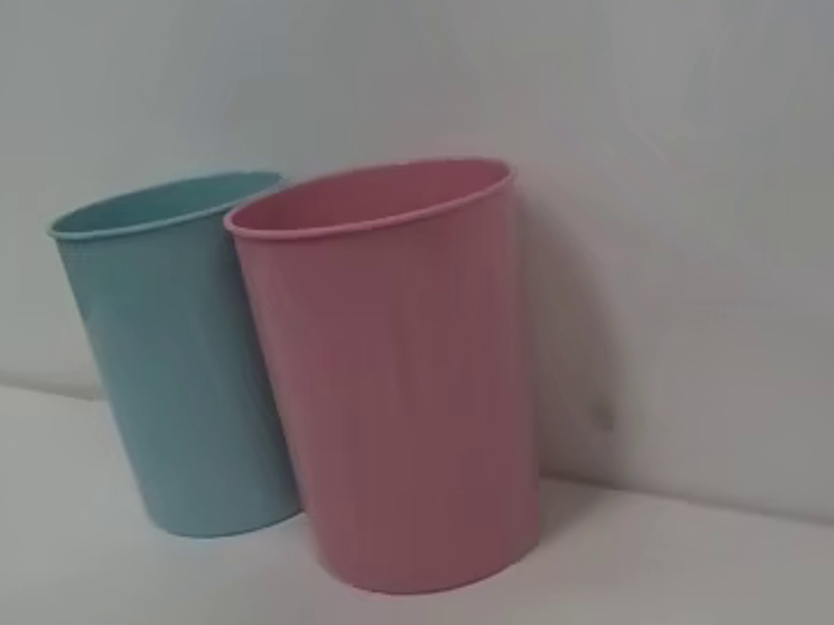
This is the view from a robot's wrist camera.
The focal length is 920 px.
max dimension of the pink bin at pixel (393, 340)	27 cm
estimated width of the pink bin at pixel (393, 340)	14 cm
